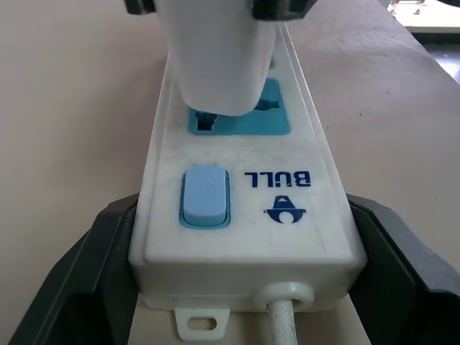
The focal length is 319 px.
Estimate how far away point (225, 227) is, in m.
0.081
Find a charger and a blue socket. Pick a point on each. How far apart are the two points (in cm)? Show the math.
Charger: pixel (218, 49), depth: about 7.4 cm
Blue socket: pixel (270, 116), depth: about 11.1 cm
Gap in the image plane: about 2.2 cm
Depth gap = 11.1 - 7.4 = 3.7 cm
Distance = sqrt(gap in the image plane^2 + depth gap^2) = sqrt(2.2^2 + 3.7^2) = 4.3 cm
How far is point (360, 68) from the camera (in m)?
0.206
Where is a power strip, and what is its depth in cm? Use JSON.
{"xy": [246, 217], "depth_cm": 8.3}
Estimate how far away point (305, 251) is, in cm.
7.6
